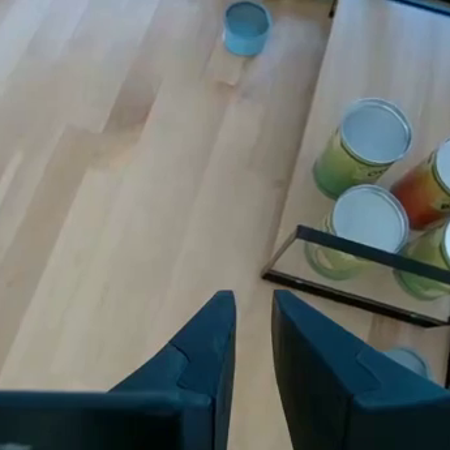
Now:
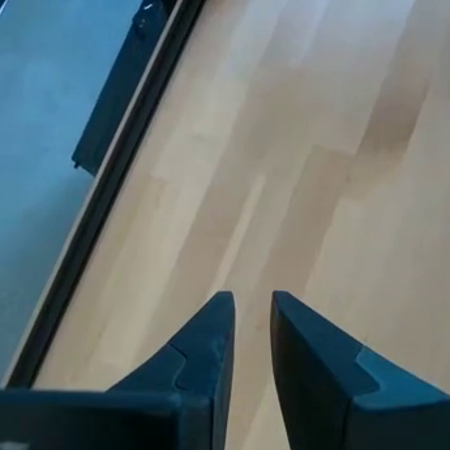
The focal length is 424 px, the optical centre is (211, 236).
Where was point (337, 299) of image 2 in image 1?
[81, 254]
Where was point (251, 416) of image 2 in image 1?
out of view
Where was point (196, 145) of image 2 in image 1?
out of view
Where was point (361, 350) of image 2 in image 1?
on the gripper
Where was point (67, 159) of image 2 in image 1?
out of view
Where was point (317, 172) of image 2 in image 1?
[68, 147]
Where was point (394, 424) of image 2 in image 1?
on the gripper
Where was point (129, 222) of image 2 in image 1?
out of view
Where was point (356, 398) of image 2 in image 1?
on the gripper
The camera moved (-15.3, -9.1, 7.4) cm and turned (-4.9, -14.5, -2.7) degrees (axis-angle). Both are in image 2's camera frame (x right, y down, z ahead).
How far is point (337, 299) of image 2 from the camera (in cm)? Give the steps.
In image 1: (81, 254)
Lens distortion: small
With the camera's turn undone = (81, 254) rotated by (4.9, 14.5, 2.7) degrees = (192, 214)
Parallax in x = 192 - 337 = -145 px
Pixels from centre = 192 - 211 = -19 px
Depth = (focal length * move right - pixels from centre * move ahead) / parallax = (424 * (-15.3) - (-19) * 7.4) / (-145) = (-6487.2 - (-140.6)) / (-145) = -6346.6 / (-145) = 43.8 cm
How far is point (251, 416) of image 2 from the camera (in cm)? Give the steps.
In image 1: out of view, so can't triangulate
Estimated depth: about 42.8 cm
